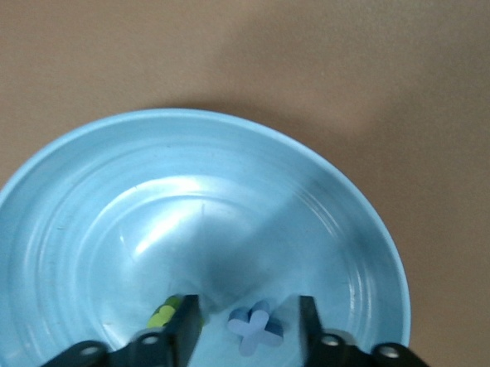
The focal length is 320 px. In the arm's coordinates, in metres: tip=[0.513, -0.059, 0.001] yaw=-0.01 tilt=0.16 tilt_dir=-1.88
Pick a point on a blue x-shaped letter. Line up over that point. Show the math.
Blue x-shaped letter: pixel (258, 329)
Going straight down, the gripper lands at: (247, 323)
Error right in the picture ≈ 0.005 m
Error up in the picture ≈ -0.002 m
Picture right, in the arm's axes = (cos(yaw), sin(yaw)) = (cos(-0.01), sin(-0.01)) = (1.000, -0.010)
Picture up, in the arm's axes = (-sin(yaw), cos(yaw)) = (0.010, 1.000)
Move = error right × picture right + error up × picture up = 0.005 × (1.000, -0.010) + (-0.002) × (0.010, 1.000) = (0.005, -0.002) m
Target = tip + move = (0.513, -0.059) + (0.005, -0.002) = (0.518, -0.061) m
Length of the move = √(0.005² + (-0.002)²) = 0.005 m
Already lined up (within 0.02 m)? 0.005 < 0.02, so yes
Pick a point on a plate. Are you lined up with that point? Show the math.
Plate: pixel (207, 191)
Going straight down, the gripper lands at: (247, 323)
Error right in the picture ≈ -0.017 m
Error up in the picture ≈ 0.069 m
Picture right, in the arm's axes = (cos(yaw), sin(yaw)) = (cos(-0.01), sin(-0.01)) = (1.000, -0.010)
Picture up, in the arm's axes = (-sin(yaw), cos(yaw)) = (0.010, 1.000)
Move = error right × picture right + error up × picture up = -0.017 × (1.000, -0.010) + 0.069 × (0.010, 1.000) = (-0.016, 0.069) m
Target = tip + move = (0.513, -0.059) + (-0.016, 0.069) = (0.497, 0.010) m
Length of the move = √((-0.016)² + 0.069²) = 0.071 m
Lined up (within 0.02 m)? 0.071 ≥ 0.02, so no
